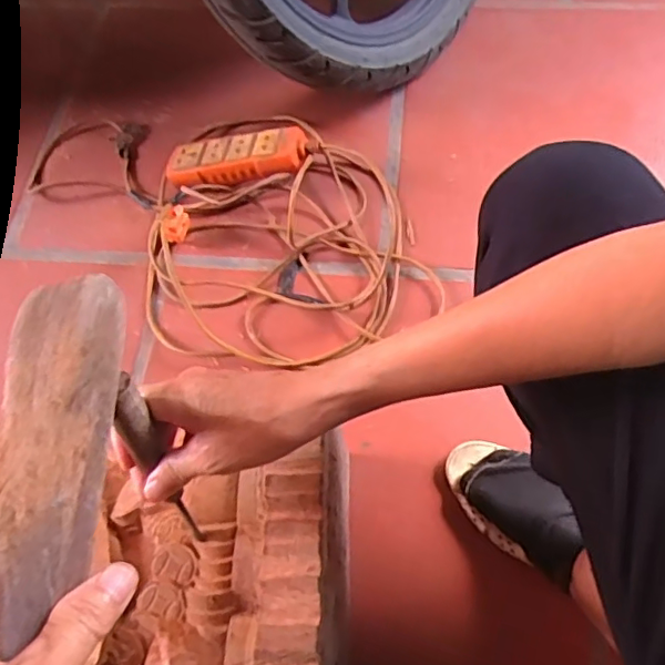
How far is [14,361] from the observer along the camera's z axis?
1.016 ft

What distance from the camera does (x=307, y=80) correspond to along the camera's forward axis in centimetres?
78.5

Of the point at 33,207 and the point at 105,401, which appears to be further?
the point at 33,207

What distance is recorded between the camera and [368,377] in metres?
0.34

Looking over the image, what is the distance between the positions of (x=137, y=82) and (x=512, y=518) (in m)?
0.81

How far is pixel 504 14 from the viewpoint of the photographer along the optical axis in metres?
0.98

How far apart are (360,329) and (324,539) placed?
33.3 centimetres

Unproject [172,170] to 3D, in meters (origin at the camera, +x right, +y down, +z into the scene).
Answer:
(-0.213, -0.216, 0.823)

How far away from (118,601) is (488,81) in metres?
0.88

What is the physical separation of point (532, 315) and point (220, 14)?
0.58m

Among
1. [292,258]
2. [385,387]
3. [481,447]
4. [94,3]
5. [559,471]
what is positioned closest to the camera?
[385,387]

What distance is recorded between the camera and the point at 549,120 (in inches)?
34.49

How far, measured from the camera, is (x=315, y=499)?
17.60 inches

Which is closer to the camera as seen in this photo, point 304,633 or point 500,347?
point 500,347

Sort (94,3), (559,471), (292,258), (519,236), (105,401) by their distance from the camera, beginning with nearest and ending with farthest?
1. (105,401)
2. (519,236)
3. (559,471)
4. (292,258)
5. (94,3)

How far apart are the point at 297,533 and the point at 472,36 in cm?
82.7

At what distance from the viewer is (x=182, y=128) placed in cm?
92.2

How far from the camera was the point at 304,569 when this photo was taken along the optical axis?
0.42 metres

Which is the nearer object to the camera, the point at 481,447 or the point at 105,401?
the point at 105,401

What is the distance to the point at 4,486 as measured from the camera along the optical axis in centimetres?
27.5

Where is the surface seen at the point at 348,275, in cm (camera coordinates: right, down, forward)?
(2.0, -7.2, 78.0)

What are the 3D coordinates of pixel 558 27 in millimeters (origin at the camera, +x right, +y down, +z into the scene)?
(348, -471, 957)

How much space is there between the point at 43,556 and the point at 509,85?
88.2 centimetres
